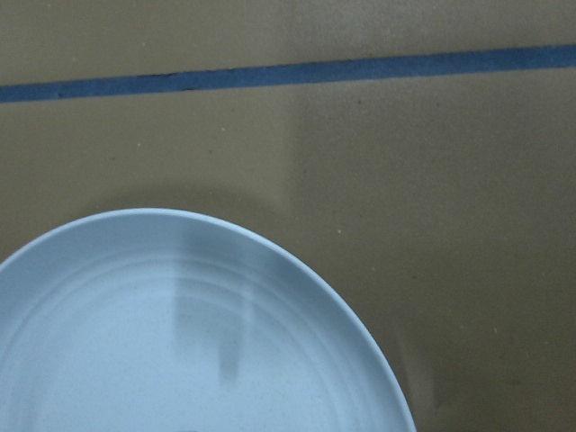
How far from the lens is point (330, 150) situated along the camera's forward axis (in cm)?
19.2

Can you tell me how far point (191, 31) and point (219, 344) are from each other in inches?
6.06

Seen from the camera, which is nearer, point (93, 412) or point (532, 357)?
point (532, 357)

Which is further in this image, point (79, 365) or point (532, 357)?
point (79, 365)

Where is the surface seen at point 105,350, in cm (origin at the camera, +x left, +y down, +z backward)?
(8.7, 6.5, -19.7)

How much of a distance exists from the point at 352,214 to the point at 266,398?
90 millimetres

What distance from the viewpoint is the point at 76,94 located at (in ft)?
0.724

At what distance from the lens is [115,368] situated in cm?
19.6

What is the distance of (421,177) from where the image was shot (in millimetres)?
184

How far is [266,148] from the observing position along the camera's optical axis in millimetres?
198

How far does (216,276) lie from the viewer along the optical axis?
188 millimetres

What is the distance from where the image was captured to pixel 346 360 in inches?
6.66

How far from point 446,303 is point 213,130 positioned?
0.438 feet

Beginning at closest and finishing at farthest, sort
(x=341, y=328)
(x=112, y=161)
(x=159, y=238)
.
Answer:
(x=341, y=328) < (x=159, y=238) < (x=112, y=161)

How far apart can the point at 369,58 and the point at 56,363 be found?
206mm

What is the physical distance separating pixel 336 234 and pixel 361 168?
1.26 inches

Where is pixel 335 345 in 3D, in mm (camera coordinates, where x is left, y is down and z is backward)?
(-19, 54, -171)

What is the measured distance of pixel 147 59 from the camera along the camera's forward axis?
214 millimetres

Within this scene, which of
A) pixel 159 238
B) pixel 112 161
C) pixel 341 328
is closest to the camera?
pixel 341 328

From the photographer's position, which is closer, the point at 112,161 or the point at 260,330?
the point at 260,330

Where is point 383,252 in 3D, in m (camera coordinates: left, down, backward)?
(-0.042, 0.017, -0.184)

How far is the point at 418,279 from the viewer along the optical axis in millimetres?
181

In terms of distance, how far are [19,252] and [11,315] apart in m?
0.033
